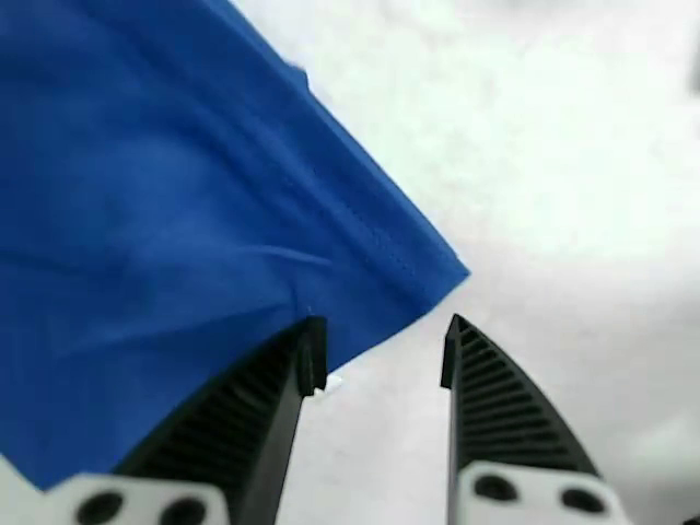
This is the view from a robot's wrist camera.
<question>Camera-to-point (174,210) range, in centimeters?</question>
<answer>16.4 centimetres</answer>
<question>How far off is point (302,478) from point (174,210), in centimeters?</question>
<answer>12.5 centimetres</answer>
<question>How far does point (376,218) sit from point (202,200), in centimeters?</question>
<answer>5.8 centimetres</answer>
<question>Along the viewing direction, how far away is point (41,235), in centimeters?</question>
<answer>16.2 centimetres</answer>
